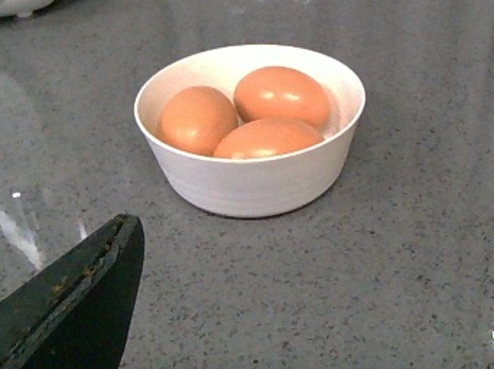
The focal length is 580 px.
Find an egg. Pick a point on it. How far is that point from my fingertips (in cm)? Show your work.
Where the fingertips would meet: pixel (365, 234), depth ≈ 10.0 cm
Egg: pixel (282, 94), depth ≈ 31.9 cm
Forward = object depth − fingertip depth = 31.9 − 10.0 = 21.9 cm
Right of the fingertips ≈ -2.9 cm
Down from the fingertips ≈ -2.8 cm
Distance = √(forward² + right² + down²) = √(21.9² + (-2.9)² + (-2.8)²) = 22.3 cm
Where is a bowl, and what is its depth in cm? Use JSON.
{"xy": [252, 179], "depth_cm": 25.9}
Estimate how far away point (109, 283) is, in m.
0.09
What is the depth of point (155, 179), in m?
0.31
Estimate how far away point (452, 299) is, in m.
0.24
